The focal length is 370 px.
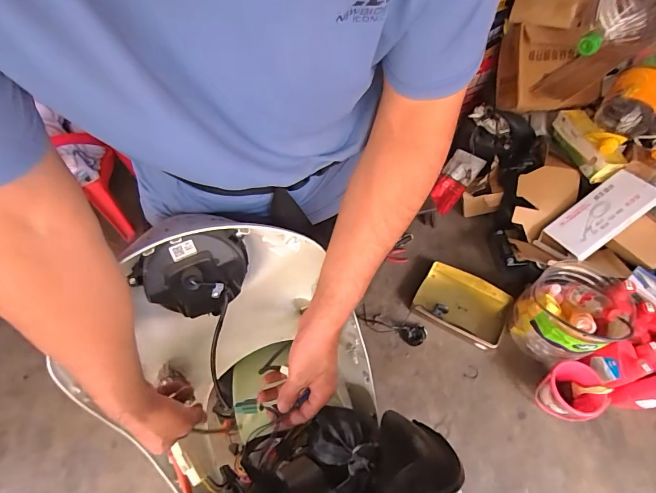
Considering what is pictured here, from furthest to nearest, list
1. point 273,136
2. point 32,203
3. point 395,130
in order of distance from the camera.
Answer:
point 395,130
point 273,136
point 32,203

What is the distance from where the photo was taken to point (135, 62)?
0.697ft

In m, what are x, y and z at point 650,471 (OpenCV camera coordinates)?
(1.045, 0.729, 1.215)

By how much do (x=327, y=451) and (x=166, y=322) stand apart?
11.98 inches

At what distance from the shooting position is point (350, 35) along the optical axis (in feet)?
0.827

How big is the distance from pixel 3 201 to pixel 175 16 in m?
0.172

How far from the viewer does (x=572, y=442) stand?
3.776 ft

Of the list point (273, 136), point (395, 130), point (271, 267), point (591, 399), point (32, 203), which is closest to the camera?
point (32, 203)

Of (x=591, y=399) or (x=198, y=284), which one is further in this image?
(x=591, y=399)

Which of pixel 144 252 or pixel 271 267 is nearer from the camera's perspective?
pixel 144 252

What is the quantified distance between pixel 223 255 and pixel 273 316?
23.2cm

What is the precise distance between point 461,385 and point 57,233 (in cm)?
124.0

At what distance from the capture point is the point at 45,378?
4.568ft

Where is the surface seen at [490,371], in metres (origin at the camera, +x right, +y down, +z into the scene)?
(0.546, 0.420, 1.264)

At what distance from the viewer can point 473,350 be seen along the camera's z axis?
4.243 ft

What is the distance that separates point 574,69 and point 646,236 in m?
0.637

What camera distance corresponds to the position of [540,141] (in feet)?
4.666

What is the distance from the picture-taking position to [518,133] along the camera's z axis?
149.4 centimetres

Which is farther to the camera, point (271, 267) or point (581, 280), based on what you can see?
point (581, 280)

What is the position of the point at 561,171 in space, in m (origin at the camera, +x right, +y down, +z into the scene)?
(0.847, -0.271, 1.359)

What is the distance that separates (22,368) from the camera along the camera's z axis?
55.51 inches

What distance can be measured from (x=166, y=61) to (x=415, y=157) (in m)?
0.238

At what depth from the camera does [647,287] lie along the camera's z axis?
3.945 ft
